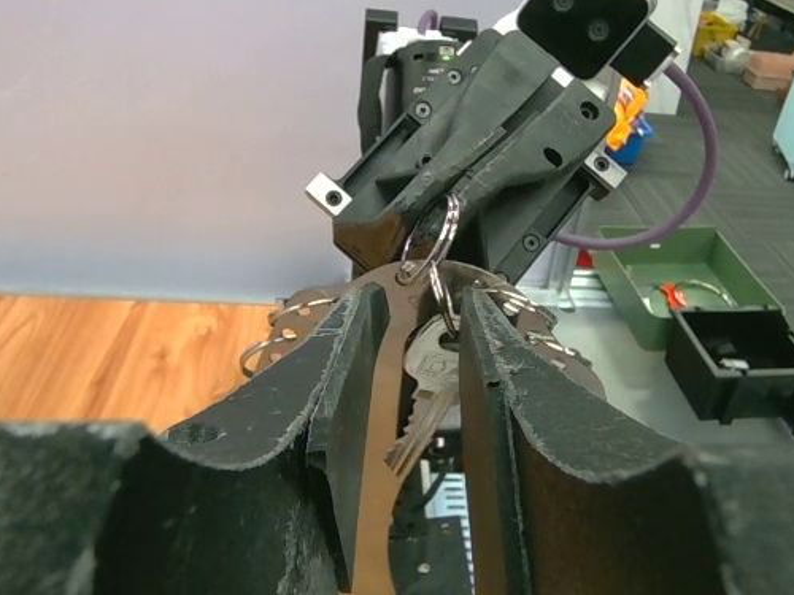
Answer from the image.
- Are you pointing at the small key at (429, 360) closely enough that the miss is under 1.3 centimeters? Write 1 for yes and 0 for no.
- 0
- depth from camera for the small key at (429, 360)
- From the lens, the small key at (429, 360) is about 17.3 centimeters away.
